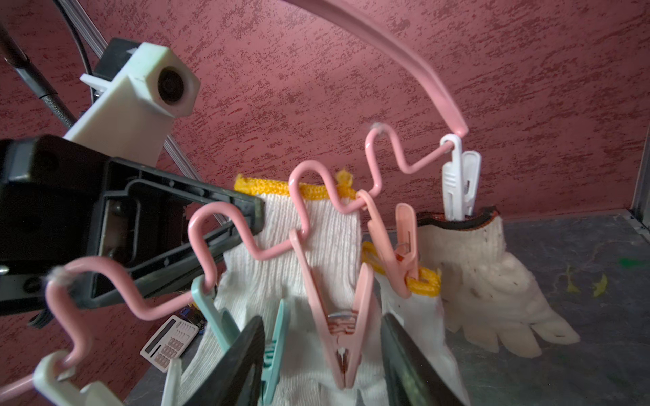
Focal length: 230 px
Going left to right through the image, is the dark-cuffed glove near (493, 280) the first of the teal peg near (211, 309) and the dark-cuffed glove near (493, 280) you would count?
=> no
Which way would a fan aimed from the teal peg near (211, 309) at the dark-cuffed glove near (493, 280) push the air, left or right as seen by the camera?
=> right
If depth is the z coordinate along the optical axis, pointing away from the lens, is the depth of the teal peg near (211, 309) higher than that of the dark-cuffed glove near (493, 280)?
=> no
